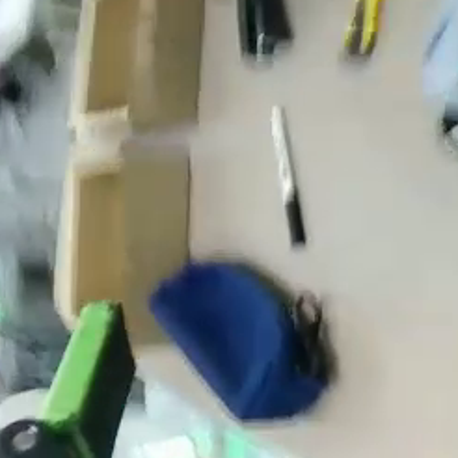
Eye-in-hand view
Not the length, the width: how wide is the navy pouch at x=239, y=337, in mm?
118 mm

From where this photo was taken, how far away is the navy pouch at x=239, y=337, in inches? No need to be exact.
23 in

